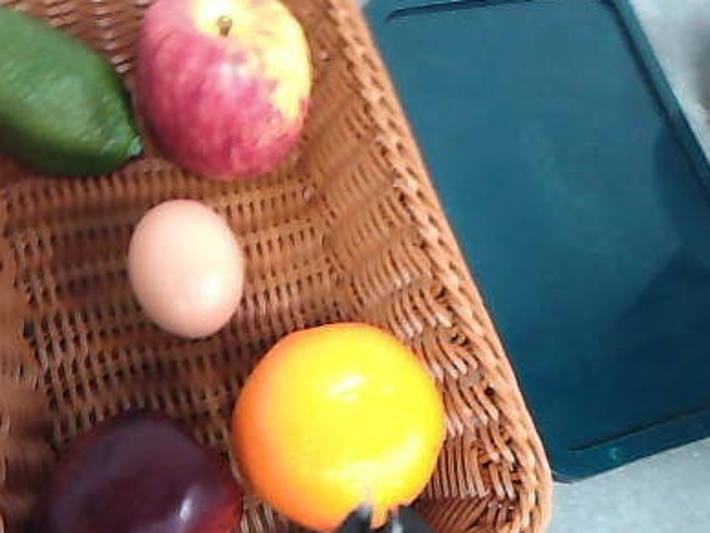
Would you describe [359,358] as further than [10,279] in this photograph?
No

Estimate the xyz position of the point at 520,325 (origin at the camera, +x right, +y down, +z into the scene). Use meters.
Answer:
(0.079, 0.028, 0.391)

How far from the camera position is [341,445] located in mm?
279

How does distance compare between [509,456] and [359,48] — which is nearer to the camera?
[509,456]

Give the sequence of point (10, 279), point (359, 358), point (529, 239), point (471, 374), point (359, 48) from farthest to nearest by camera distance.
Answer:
point (529, 239) > point (359, 48) > point (10, 279) > point (471, 374) > point (359, 358)

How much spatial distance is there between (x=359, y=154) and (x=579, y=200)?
13.3 cm

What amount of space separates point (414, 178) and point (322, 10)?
0.093m

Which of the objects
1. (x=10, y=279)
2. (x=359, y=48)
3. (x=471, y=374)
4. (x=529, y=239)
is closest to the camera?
(x=471, y=374)

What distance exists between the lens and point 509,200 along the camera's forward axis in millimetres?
420

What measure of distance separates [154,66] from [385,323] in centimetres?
13.6

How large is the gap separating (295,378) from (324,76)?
0.505 ft

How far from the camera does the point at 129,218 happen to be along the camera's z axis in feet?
1.203

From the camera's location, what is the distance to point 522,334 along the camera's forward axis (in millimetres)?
389

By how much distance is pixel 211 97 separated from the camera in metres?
0.327

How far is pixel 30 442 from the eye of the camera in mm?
306

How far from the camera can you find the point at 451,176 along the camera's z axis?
41.9cm

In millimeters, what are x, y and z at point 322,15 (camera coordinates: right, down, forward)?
(-14, -110, 379)

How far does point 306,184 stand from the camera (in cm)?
39.0

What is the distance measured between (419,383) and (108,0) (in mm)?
221

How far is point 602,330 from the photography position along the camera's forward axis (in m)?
0.398

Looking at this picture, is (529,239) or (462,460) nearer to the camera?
(462,460)

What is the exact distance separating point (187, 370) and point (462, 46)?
9.23 inches

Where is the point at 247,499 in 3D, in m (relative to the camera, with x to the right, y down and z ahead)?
(-0.042, 0.091, 0.322)
